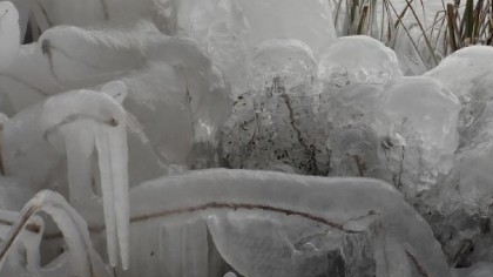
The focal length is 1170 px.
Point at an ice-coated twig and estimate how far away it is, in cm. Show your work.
Position in the image: (301, 204)
Endpoints: (132, 188), (439, 247)
Size in pixels = sqrt((439 - 132)^2 + (247 - 188)^2) = 313 px
Real size: about 51.1 cm
Distance from the camera = focal length * real size / size in pixels = 1170 * 51.1 / 313 = 191.0 cm
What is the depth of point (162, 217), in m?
1.878
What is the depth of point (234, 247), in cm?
188.6
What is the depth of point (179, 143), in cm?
207.4
